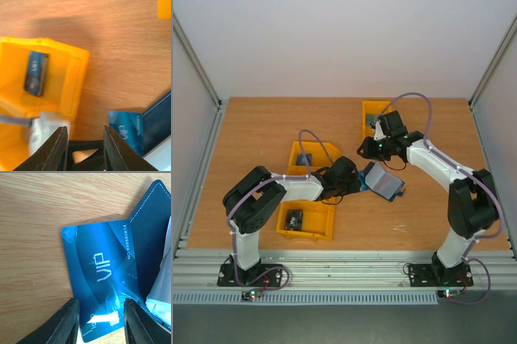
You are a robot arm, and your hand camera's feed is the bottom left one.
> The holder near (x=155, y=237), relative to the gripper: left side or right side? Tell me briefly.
Confirmed: right.
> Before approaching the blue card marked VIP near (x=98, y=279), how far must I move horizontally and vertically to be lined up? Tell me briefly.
Move the gripper 3 mm to the left and 13 mm up.
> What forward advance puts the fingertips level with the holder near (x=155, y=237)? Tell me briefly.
Roughly 55 mm ahead of the tips.
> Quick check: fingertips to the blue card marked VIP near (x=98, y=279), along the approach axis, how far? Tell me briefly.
The blue card marked VIP near (x=98, y=279) is 13 mm ahead.
